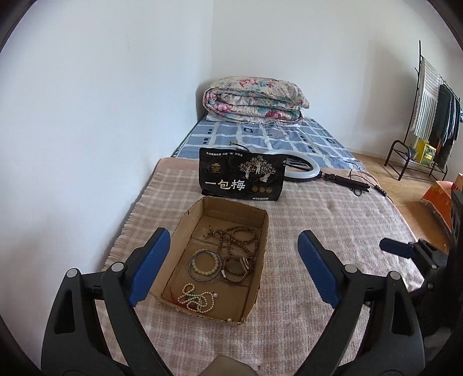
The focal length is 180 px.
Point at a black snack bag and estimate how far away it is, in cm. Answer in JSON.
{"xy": [229, 173], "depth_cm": 48.4}
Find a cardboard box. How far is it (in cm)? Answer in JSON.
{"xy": [235, 300], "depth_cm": 27.5}
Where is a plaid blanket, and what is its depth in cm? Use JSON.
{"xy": [288, 319], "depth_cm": 24.5}
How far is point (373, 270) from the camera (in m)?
0.30
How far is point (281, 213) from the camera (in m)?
0.48
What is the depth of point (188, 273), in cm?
31.4
